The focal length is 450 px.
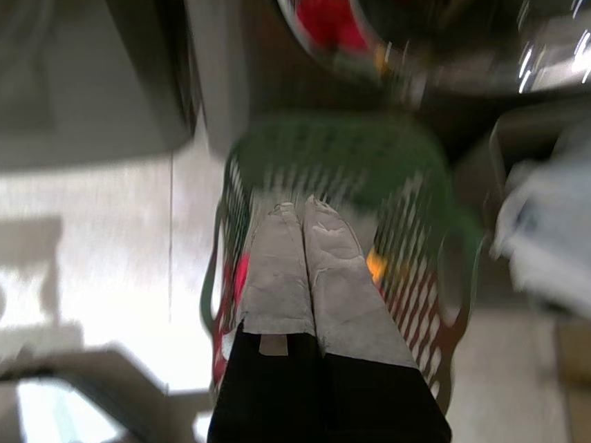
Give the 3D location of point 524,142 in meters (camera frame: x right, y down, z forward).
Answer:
(0.326, -0.114, 0.664)

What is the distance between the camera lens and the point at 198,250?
793mm

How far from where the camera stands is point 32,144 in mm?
677

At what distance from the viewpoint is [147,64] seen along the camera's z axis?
0.54m

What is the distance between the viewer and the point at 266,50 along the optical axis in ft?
1.57

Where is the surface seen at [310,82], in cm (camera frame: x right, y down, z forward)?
(1.5, -16.7, 54.3)

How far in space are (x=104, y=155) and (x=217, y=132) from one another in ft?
0.70

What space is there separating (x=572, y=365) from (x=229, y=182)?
681mm

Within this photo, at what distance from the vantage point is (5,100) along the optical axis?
1.799 feet

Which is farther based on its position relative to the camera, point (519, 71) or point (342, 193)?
point (342, 193)

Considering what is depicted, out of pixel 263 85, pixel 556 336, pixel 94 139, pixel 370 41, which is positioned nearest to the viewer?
pixel 370 41

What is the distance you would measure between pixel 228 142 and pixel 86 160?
263mm

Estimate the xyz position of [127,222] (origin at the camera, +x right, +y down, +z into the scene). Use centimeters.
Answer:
(-30.7, 0.2, 79.0)

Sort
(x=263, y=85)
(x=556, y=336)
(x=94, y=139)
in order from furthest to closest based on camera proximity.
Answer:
(x=556, y=336), (x=94, y=139), (x=263, y=85)

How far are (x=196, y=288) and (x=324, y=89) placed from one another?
41.3cm

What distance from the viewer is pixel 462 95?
0.57 m

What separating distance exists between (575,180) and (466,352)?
38.8 cm

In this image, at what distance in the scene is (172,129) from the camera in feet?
2.40

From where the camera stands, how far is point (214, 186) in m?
0.83

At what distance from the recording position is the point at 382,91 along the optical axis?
0.56 metres

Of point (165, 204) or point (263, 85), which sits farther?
point (165, 204)

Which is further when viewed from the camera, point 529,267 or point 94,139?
point 94,139

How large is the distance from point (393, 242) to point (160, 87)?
40.5 centimetres
